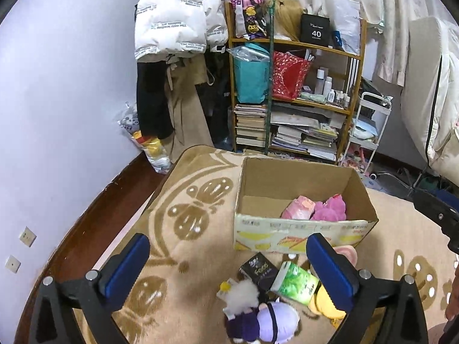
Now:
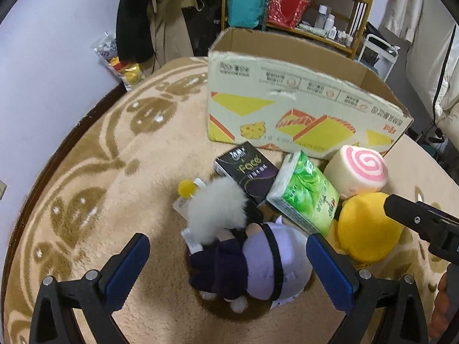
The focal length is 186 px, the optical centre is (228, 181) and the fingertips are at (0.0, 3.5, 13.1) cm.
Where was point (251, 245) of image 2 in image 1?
[261, 314]
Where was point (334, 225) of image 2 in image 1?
[314, 297]
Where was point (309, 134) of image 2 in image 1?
[299, 245]
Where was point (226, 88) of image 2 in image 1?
[246, 230]
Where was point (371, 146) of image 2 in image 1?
[344, 243]
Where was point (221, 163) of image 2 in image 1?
[243, 269]
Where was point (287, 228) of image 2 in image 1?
[281, 304]
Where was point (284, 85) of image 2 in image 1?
[281, 227]
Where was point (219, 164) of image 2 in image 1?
[242, 269]
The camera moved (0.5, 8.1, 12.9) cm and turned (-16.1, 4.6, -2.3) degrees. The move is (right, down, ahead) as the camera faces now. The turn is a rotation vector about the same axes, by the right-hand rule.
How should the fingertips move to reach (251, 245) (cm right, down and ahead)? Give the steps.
In image 1: (261, 314)
Lens distortion: too large to triangulate
Depth by eye ≈ 13.6 cm
Right of the camera ≈ 1.8 cm
Down from the camera ≈ 4.9 cm
From the fingertips = (right, down, depth) - fingertips = (1.8, 4.9, 13.6) - (0.0, 3.5, 13.1) = (1.8, 1.4, 0.5) cm
Is that point where the fingertips would close? maybe
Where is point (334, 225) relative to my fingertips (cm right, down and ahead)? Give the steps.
In image 1: (314, 297)
Lens distortion: too large to triangulate
Depth by eye ≈ 16.8 cm
Right of the camera ≈ 11.2 cm
Down from the camera ≈ 4.6 cm
From the fingertips = (right, down, depth) - fingertips = (11.2, 4.6, 16.8) - (0.0, 3.5, 13.1) = (11.2, 1.1, 3.7) cm
Is that point where the fingertips would close? no
